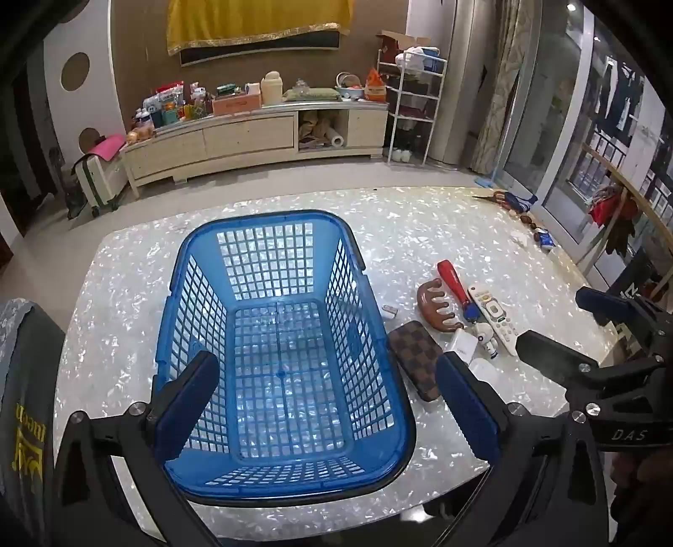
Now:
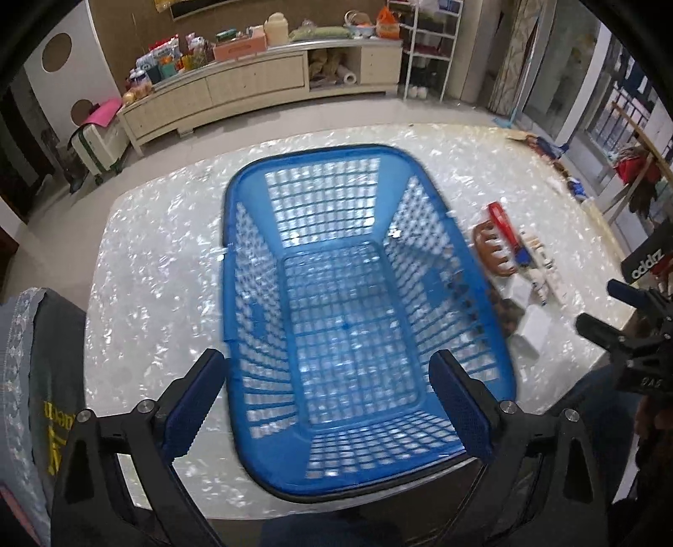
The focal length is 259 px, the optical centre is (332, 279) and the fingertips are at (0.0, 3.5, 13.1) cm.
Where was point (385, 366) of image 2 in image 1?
[314, 412]
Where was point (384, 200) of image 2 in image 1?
[320, 262]
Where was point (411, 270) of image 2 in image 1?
[340, 325]
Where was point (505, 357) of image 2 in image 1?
[400, 403]
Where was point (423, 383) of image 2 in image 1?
[351, 431]
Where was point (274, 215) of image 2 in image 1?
[225, 270]
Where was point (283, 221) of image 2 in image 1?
[234, 276]
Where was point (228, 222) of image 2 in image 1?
[178, 272]
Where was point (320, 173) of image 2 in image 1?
[263, 236]
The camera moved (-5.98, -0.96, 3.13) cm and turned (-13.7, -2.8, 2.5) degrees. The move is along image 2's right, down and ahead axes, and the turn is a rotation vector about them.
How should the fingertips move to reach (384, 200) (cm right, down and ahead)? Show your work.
Match in image 1: (320, 262)
Lens distortion: small
Without the rotation = (320, 262) rotated by (13.7, 2.8, -2.5) degrees = (330, 198)
Parallax in x = 330 − 384 = -54 px
Pixels from centre = 330 − 332 = -2 px
Depth = (focal length × move right − pixels from centre × move ahead) / parallax = (259 × (-5.98) − (-2) × 3.13) / (-54) = (-1548.82 − (-6.26)) / (-54) = -1542.56 / (-54) = 28.6 cm
Right of the camera ≈ 6.0 cm
Down from the camera ≈ -9.1 cm
Offset = (right, down, depth) − fingertips = (6.0, -9.1, 28.6) − (0.0, 3.5, 13.1) = (6.0, -12.6, 15.5) cm
Between the fingers? no
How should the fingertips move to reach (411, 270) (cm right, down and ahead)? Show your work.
Match in image 1: (340, 325)
Lens distortion: small
Without the rotation = (340, 325) rotated by (13.7, 2.8, -2.5) degrees = (353, 262)
Parallax in x = 353 − 411 = -58 px
Pixels from centre = 353 − 332 = 21 px
Depth = (focal length × move right − pixels from centre × move ahead) / parallax = (259 × (-5.98) − 21 × 3.13) / (-58) = (-1548.82 − 65.73) / (-58) = -1614.55 / (-58) = 27.8 cm
Right of the camera ≈ 8.8 cm
Down from the camera ≈ -1.0 cm
Offset = (right, down, depth) − fingertips = (8.8, -1.0, 27.8) − (0.0, 3.5, 13.1) = (8.8, -4.5, 14.7) cm
Between the fingers? no
